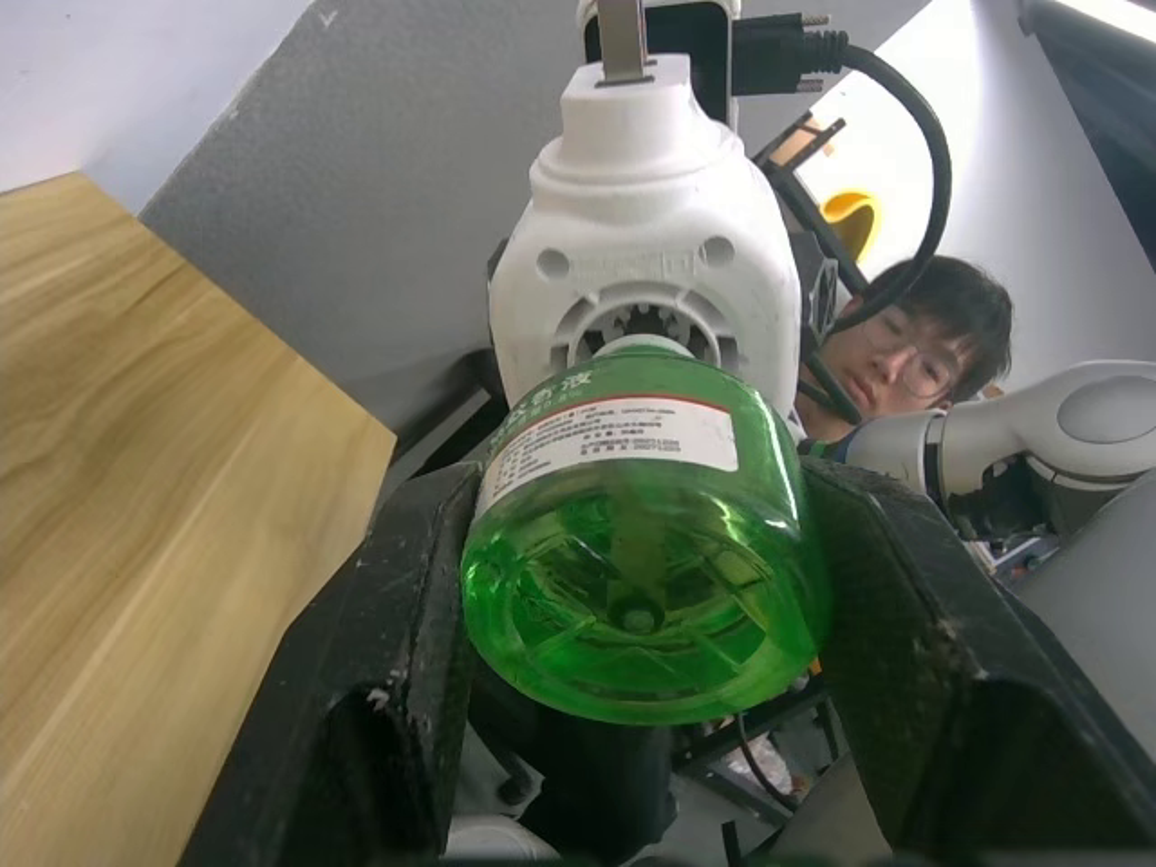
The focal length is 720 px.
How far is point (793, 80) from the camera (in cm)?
18.5
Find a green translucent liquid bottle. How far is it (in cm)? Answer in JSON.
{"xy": [643, 586], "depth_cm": 8.0}
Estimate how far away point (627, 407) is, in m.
0.082
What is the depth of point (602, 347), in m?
0.118
